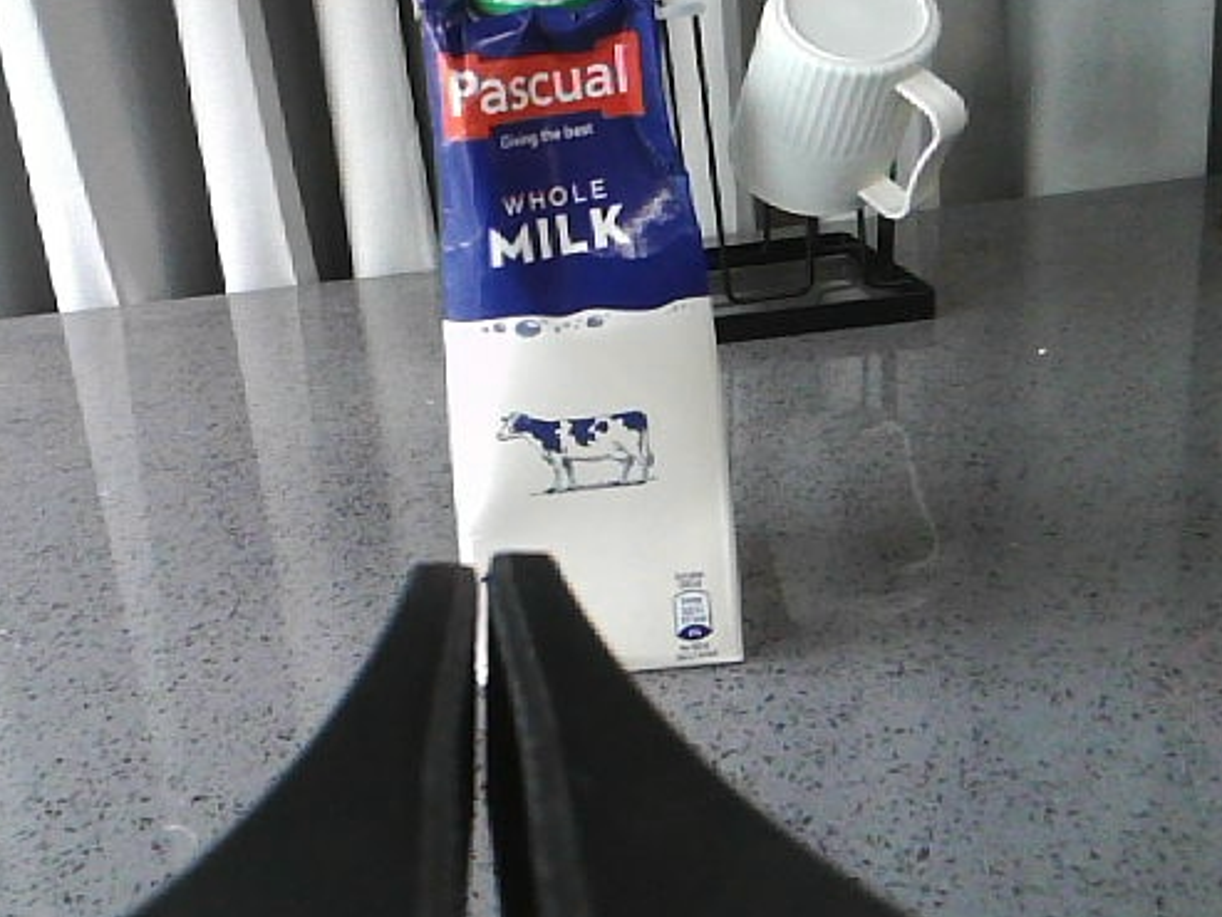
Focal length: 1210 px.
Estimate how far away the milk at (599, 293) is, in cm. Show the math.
Physical span: about 6.6 cm
Edge pixels: (442, 307), (708, 284)
Span in the image = sqrt((708 - 442)^2 + (307 - 284)^2) = 267 px
Distance = focal length * physical span / span in the image = 1210 * 6.6 / 267 = 29.9 cm
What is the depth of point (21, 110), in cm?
72.9
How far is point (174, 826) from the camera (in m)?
0.299
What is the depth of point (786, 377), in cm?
53.3
